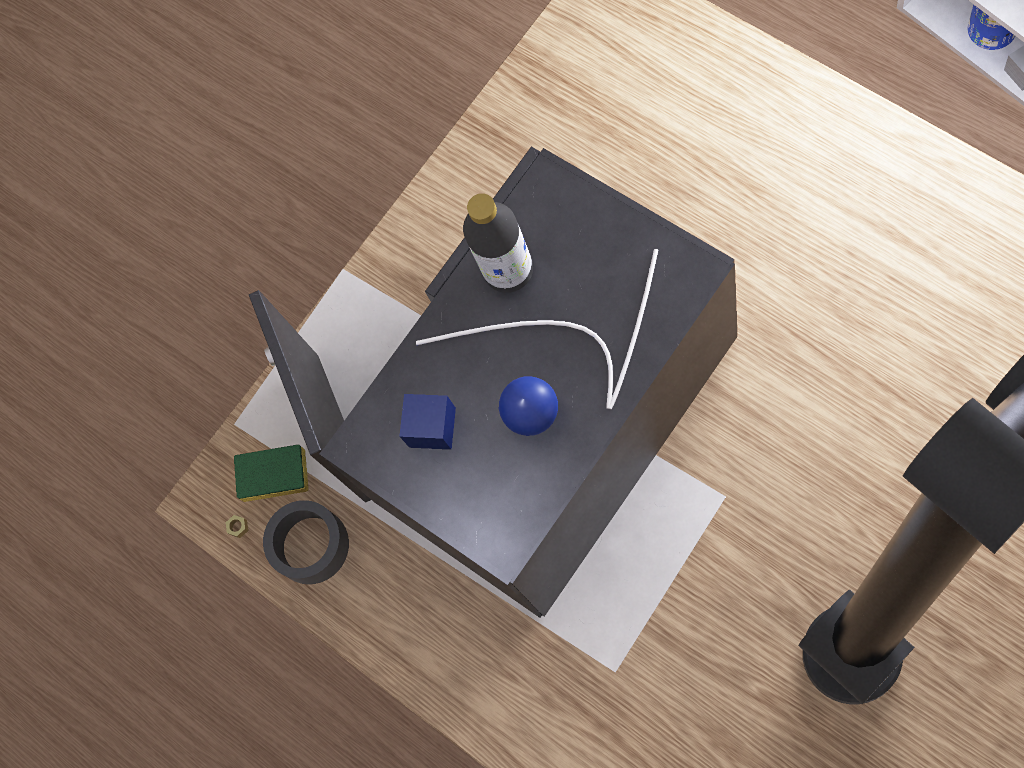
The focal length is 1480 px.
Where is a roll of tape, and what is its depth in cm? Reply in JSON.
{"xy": [281, 530], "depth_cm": 194.4}
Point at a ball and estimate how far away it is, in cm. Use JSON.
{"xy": [528, 406], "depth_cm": 162.3}
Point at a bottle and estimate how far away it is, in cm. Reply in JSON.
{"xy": [497, 244], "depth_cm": 160.9}
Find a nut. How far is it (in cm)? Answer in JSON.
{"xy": [233, 522], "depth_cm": 198.0}
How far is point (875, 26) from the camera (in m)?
2.726
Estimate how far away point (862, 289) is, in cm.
194.3
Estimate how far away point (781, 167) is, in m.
2.011
